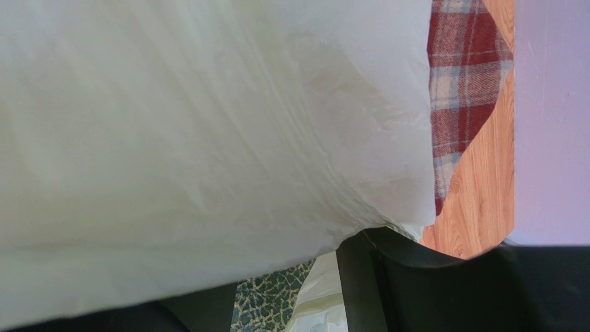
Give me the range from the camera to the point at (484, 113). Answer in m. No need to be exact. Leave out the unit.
0.32

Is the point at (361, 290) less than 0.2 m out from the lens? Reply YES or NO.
YES.

